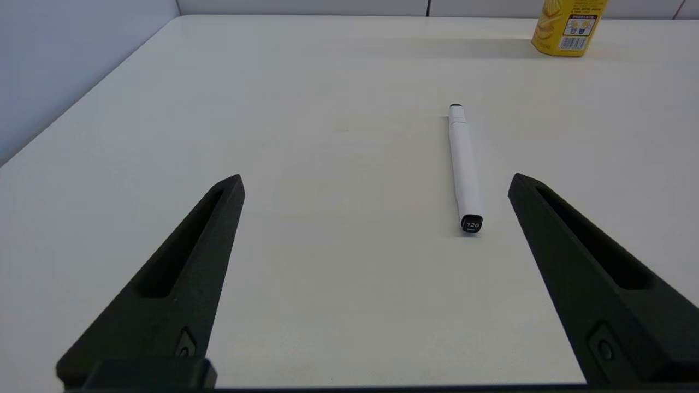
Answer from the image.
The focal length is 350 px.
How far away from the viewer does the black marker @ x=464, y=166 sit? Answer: 27.7 cm
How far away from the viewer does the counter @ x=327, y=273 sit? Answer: 21.3 cm
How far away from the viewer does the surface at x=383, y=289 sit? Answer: 20.5 cm
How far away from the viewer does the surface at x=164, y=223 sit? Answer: 24.2 cm
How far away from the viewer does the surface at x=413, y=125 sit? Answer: 33.7 cm
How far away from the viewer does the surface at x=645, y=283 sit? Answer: 7.5 cm
